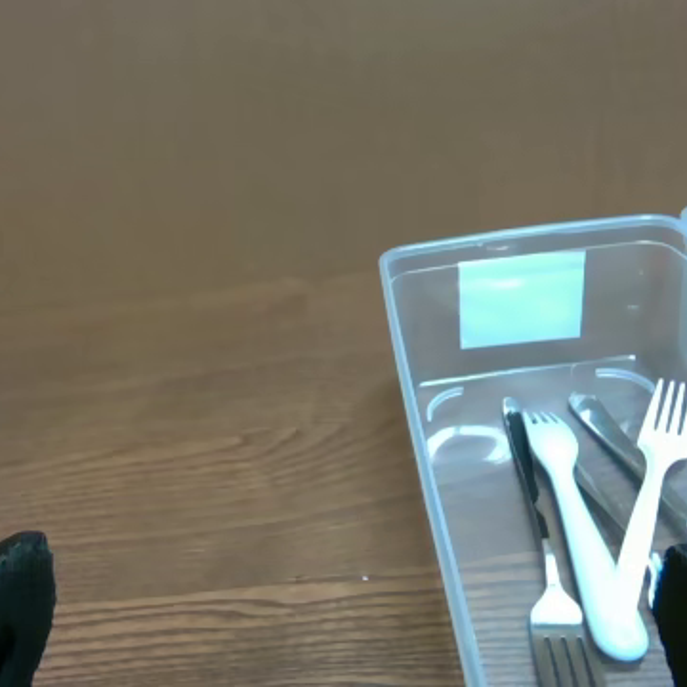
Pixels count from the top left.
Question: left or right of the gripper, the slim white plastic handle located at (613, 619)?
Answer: Right.

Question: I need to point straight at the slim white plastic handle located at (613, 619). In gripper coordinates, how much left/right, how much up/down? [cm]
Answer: 10.7 cm to the right and 14.4 cm down.

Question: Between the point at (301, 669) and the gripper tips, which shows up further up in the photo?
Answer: The gripper tips.

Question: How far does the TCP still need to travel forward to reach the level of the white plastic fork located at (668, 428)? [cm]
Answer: About 22.8 cm.

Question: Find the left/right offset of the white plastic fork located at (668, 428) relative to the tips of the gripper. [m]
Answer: 0.178 m to the right.

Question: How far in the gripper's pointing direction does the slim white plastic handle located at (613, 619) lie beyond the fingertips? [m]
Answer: About 0.110 m.

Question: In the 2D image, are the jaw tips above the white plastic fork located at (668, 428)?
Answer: No.

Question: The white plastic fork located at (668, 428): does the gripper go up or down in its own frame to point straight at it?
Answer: Down.

